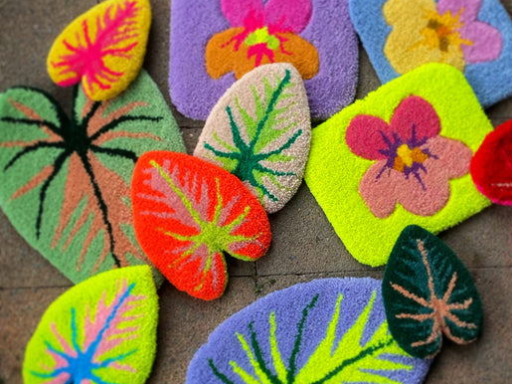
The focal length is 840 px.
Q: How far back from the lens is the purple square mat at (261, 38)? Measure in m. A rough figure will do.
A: 1.15 m
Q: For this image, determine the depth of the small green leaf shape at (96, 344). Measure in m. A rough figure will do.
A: 1.09 m
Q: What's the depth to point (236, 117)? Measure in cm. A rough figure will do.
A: 112 cm
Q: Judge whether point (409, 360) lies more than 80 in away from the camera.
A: no
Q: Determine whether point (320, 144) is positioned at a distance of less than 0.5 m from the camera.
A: no
